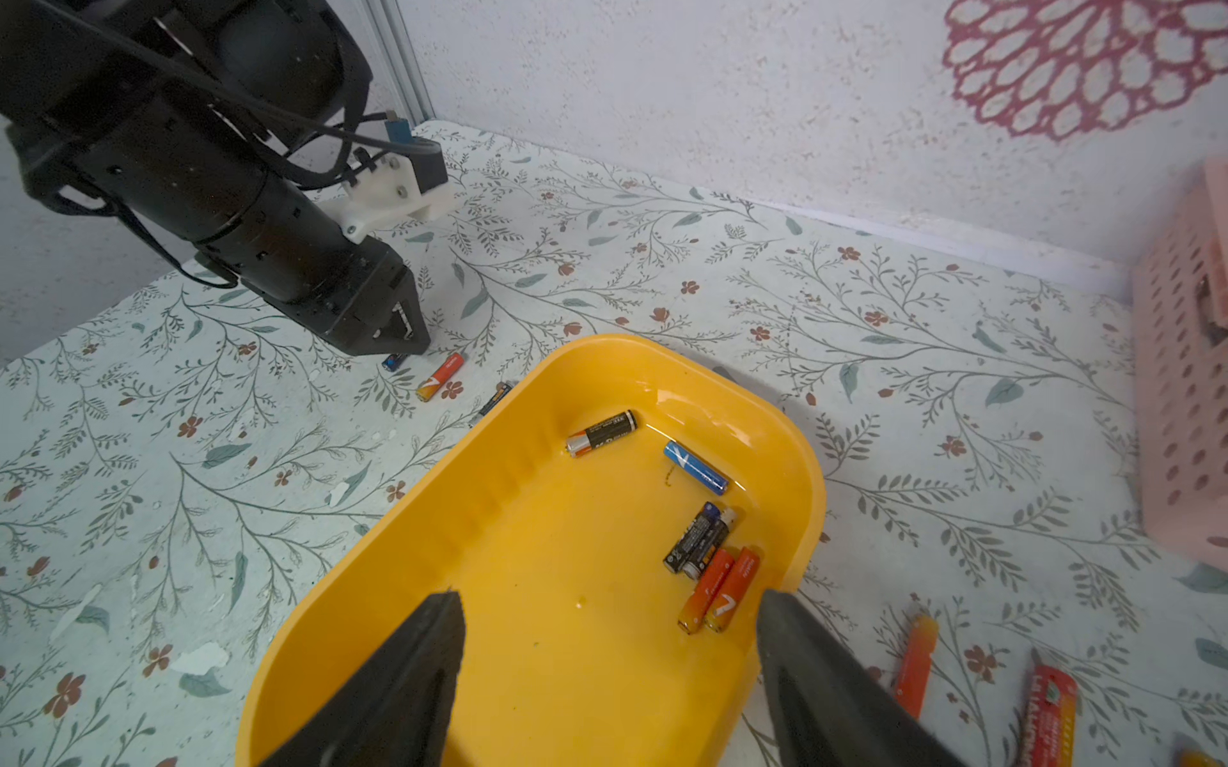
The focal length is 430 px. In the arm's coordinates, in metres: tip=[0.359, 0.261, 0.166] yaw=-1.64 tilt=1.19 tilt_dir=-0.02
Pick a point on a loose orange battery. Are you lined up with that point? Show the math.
Loose orange battery: at (915, 655)
Where the gripper would land if lowered vertically: (643, 708)
Gap right in the picture ≈ 0.130 m
Gap up in the picture ≈ 0.018 m
Picture right, in the arm's axes = (cos(yaw), sin(yaw)) = (cos(-1.64), sin(-1.64)) = (-0.069, -0.998)
Picture up, in the arm's axes = (-sin(yaw), cos(yaw)) = (0.998, -0.069)
Move = gap right × picture right + gap up × picture up = 0.130 × (-0.069, -0.998) + 0.018 × (0.998, -0.069) = (0.009, -0.131) m
Goal = tip + move = (0.359, 0.261) + (0.009, -0.131) = (0.368, 0.130) m
Distance to move = √(0.009² + (-0.131)²) = 0.131 m
Lined up (within 0.02 m)? 0.131 ≥ 0.02, so no
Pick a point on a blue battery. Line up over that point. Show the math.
Blue battery: at (696, 468)
Where the gripper would land if lowered vertically: (643, 708)
Gap right in the picture ≈ 0.038 m
Gap up in the picture ≈ 0.112 m
Picture right, in the arm's axes = (cos(yaw), sin(yaw)) = (cos(-1.64), sin(-1.64)) = (-0.069, -0.998)
Picture up, in the arm's axes = (-sin(yaw), cos(yaw)) = (0.998, -0.069)
Move = gap right × picture right + gap up × picture up = 0.038 × (-0.069, -0.998) + 0.112 × (0.998, -0.069) = (0.109, -0.046) m
Goal = tip + move = (0.359, 0.261) + (0.109, -0.046) = (0.468, 0.215) m
Distance to move = √(0.109² + (-0.046)²) = 0.118 m
Lined up to begin with (within 0.02 m)? 0.118 ≥ 0.02, so no
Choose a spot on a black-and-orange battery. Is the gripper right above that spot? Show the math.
Black-and-orange battery: at (601, 431)
Where the gripper would land if lowered vertically: (643, 708)
Gap right in the picture ≈ -0.022 m
Gap up in the picture ≈ 0.139 m
Picture right, in the arm's axes = (cos(yaw), sin(yaw)) = (cos(-1.64), sin(-1.64)) = (-0.069, -0.998)
Picture up, in the arm's axes = (-sin(yaw), cos(yaw)) = (0.998, -0.069)
Move = gap right × picture right + gap up × picture up = -0.022 × (-0.069, -0.998) + 0.139 × (0.998, -0.069) = (0.140, 0.012) m
Goal = tip + move = (0.359, 0.261) + (0.140, 0.012) = (0.499, 0.273) m
Distance to move = √(0.140² + 0.012²) = 0.141 m
Lined up (within 0.02 m)? 0.141 ≥ 0.02, so no
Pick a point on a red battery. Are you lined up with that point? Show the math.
Red battery: at (1050, 711)
Where the gripper would land if lowered vertically: (643, 708)
Gap right in the picture ≈ 0.177 m
Gap up in the picture ≈ -0.003 m
Picture right, in the arm's axes = (cos(yaw), sin(yaw)) = (cos(-1.64), sin(-1.64)) = (-0.069, -0.998)
Picture up, in the arm's axes = (-sin(yaw), cos(yaw)) = (0.998, -0.069)
Move = gap right × picture right + gap up × picture up = 0.177 × (-0.069, -0.998) + (-0.003) × (0.998, -0.069) = (-0.015, -0.176) m
Goal = tip + move = (0.359, 0.261) + (-0.015, -0.176) = (0.344, 0.085) m
Distance to move = √((-0.015)² + (-0.176)²) = 0.177 m
Lined up (within 0.02 m)? 0.177 ≥ 0.02, so no
